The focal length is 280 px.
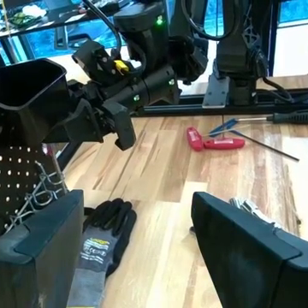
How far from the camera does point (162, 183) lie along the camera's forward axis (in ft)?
1.731

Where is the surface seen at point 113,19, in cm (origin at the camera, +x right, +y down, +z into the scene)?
(-5.3, -17.3, 35.1)

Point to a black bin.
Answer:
(26, 94)

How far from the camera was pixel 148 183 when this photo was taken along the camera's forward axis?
53.3 cm

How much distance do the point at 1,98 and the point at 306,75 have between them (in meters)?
0.695

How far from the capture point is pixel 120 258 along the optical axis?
16.01 inches

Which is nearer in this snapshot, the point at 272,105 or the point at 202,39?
the point at 202,39

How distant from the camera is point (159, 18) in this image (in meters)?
0.350

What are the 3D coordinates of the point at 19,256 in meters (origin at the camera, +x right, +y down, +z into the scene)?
(-0.029, 0.022, 0.055)

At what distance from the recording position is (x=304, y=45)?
2614 mm

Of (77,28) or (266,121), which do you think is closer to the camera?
(266,121)

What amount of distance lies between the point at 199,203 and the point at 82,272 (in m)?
0.335

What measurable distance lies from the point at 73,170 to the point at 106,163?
0.258 feet

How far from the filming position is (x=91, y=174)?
582 millimetres

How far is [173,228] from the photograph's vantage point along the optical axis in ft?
1.459

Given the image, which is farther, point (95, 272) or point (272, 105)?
point (272, 105)

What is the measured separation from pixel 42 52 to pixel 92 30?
68.0 centimetres

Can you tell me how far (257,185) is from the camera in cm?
49.0
